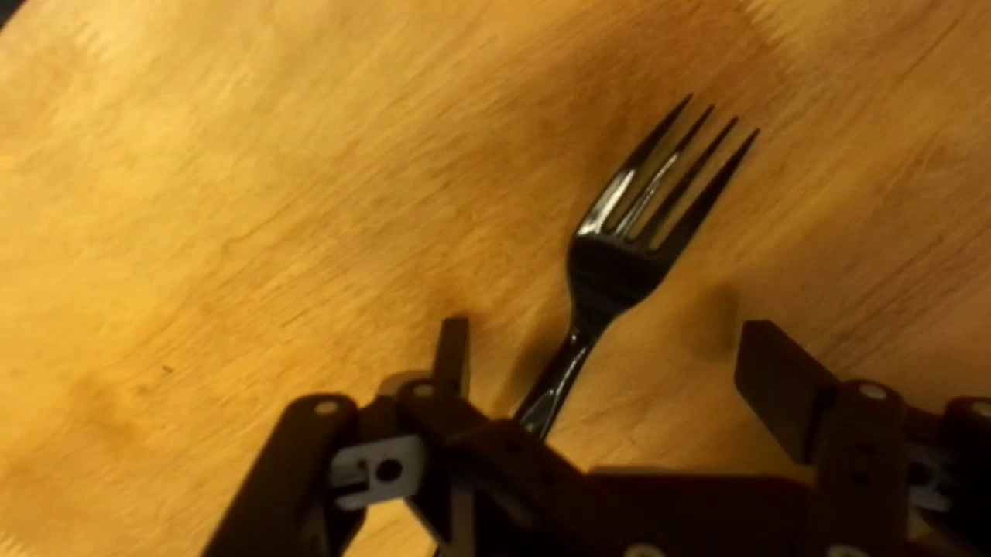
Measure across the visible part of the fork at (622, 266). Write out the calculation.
Physical size ≈ 2.7 cm
Edges: (575, 233), (655, 289)
Apparent size = √((655 − 575)² + (289 − 233)²) = 98 px
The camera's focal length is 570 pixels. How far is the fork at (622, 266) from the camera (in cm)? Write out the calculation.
Distance = focal length × physical size / apparent size = 570 × 2.7 / 98 = 15.7 cm
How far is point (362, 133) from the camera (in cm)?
14.9
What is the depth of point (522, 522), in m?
0.081
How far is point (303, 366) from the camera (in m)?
0.167
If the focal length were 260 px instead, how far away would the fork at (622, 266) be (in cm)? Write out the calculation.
Distance = focal length × physical size / apparent size = 260 × 2.7 / 98 = 7.2 cm
